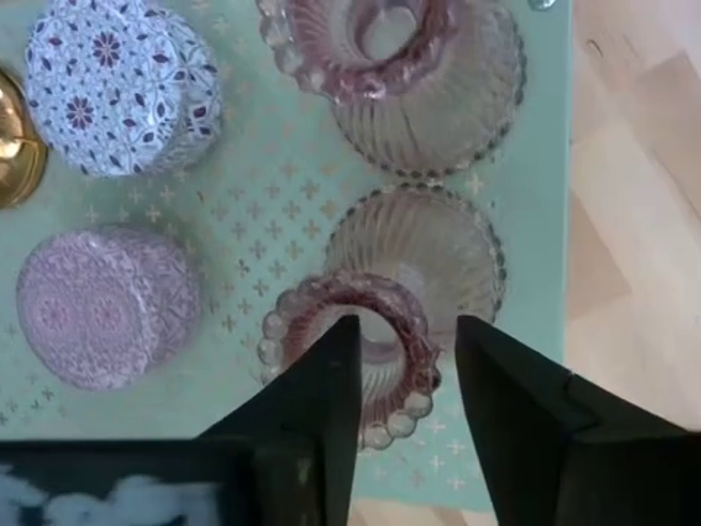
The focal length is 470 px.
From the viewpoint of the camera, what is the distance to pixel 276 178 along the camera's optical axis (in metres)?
0.189

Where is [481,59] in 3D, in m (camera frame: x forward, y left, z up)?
(0.155, -0.043, 0.067)

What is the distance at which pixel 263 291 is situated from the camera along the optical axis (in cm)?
19.9

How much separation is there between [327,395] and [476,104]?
0.408ft

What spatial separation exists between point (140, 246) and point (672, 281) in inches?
11.43

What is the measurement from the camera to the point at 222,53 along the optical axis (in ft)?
0.608

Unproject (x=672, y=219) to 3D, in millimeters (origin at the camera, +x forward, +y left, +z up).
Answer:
(272, -192, 26)

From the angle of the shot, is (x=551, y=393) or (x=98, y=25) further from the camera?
(x=98, y=25)

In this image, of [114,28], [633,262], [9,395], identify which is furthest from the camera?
[633,262]

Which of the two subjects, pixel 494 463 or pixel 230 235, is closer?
pixel 494 463

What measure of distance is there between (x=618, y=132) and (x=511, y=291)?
0.167m

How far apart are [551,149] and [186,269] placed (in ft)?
0.469

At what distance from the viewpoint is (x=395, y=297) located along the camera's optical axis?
11.1cm

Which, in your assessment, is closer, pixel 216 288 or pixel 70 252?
pixel 70 252

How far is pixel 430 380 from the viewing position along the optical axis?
0.358ft

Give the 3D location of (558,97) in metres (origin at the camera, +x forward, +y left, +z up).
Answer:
(0.154, -0.069, 0.055)

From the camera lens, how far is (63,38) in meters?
0.157

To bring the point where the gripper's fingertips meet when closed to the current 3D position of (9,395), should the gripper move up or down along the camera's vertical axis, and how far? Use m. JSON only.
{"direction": "down", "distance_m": 0.050}

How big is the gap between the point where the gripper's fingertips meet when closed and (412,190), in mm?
79

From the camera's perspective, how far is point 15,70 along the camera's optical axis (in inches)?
8.30

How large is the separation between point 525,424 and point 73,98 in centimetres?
16.8

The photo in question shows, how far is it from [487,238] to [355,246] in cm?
4.9

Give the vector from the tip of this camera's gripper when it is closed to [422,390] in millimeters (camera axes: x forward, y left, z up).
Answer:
(0, -1, -12)

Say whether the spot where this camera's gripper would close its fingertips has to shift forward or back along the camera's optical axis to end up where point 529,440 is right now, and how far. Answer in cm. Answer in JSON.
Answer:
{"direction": "back", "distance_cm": 4.0}

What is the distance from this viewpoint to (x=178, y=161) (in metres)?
0.174

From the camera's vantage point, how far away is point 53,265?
6.89 inches

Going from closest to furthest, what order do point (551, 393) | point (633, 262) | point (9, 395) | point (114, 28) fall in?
1. point (551, 393)
2. point (114, 28)
3. point (9, 395)
4. point (633, 262)
